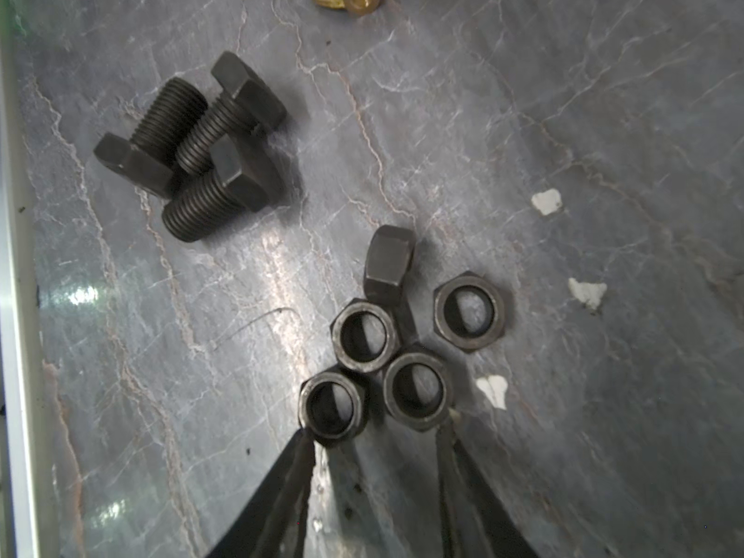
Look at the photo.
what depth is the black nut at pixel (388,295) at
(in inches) Approximately 3.7 inches
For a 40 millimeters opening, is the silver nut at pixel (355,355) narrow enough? Yes
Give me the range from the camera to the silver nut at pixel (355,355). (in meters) Approximately 0.103 meters
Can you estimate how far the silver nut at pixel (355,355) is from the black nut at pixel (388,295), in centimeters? Approximately 2.3 centimeters
